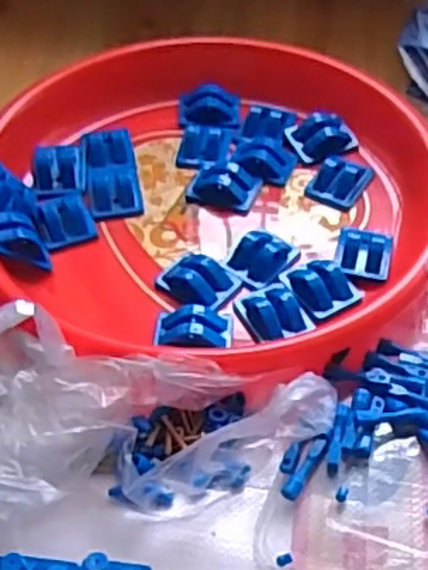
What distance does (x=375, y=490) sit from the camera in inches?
15.76

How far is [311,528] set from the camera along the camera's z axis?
38.7 cm

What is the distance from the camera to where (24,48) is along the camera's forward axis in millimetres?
720

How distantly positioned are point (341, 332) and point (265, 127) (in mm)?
205

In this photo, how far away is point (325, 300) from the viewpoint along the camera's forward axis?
484 mm

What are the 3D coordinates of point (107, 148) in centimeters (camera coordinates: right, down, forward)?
(-7.2, -9.0, 58.9)

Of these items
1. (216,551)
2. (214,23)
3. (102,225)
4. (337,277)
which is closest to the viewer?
(216,551)

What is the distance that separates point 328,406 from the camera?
16.64 inches

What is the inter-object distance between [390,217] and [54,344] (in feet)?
0.806

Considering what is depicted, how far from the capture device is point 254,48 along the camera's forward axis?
62.4cm

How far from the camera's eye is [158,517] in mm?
398

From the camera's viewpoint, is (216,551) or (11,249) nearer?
(216,551)

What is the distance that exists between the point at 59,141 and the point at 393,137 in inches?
9.07

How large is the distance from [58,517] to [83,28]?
1.522ft

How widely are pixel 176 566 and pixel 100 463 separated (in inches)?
2.55

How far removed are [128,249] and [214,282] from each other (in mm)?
66

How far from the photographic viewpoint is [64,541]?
39.6 centimetres

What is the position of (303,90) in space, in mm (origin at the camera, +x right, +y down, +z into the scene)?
(66, -138, 622)

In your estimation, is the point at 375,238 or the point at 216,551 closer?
the point at 216,551

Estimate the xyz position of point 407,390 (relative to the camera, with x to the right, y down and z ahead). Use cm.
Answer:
(10.5, 5.7, 43.4)

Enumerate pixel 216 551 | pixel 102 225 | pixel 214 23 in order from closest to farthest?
pixel 216 551 < pixel 102 225 < pixel 214 23

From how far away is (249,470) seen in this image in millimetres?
411
